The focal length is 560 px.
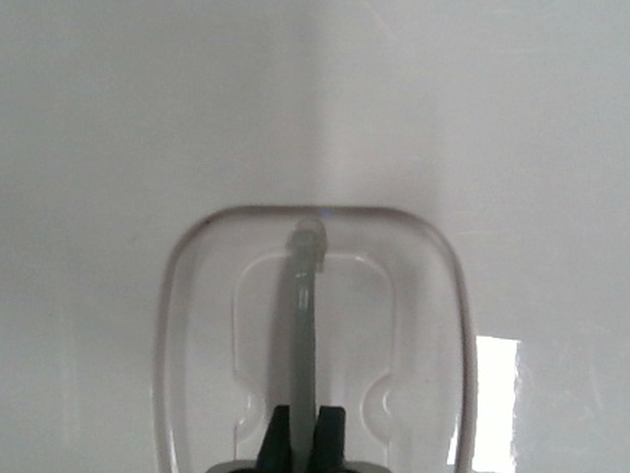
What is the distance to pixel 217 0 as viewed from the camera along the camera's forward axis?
6.83 inches

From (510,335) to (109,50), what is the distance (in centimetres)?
15.6

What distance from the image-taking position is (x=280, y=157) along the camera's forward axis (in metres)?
0.179

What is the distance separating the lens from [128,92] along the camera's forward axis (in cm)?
17.7

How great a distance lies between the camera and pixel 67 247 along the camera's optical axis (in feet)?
0.604

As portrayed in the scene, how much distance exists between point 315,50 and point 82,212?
0.090m

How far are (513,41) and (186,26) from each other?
102 mm

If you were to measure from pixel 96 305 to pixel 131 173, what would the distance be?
0.145 ft

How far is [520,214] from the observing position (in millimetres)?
180

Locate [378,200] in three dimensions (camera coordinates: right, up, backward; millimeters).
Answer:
(20, 11, -178)

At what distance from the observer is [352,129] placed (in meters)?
0.177

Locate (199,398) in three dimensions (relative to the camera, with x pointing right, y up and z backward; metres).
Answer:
(-0.039, -0.054, -0.190)

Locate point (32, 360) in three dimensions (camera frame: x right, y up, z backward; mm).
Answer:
(-93, -41, -188)

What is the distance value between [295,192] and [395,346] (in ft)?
0.198

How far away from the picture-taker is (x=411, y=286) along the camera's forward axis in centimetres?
18.3

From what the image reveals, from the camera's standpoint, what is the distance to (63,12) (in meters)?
0.173

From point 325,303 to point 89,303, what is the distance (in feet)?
0.251

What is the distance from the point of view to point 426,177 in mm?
177
